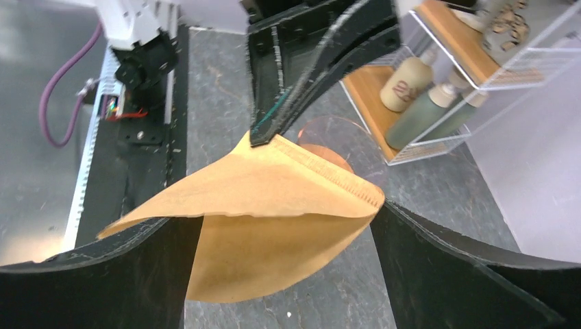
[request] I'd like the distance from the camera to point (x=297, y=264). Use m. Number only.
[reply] 0.152
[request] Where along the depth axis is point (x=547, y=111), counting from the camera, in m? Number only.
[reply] 0.615
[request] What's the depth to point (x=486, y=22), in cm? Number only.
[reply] 52.9
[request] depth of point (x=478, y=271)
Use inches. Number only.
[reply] 2.5
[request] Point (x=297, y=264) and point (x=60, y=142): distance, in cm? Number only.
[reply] 49.7
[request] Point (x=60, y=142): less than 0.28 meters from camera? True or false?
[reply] False
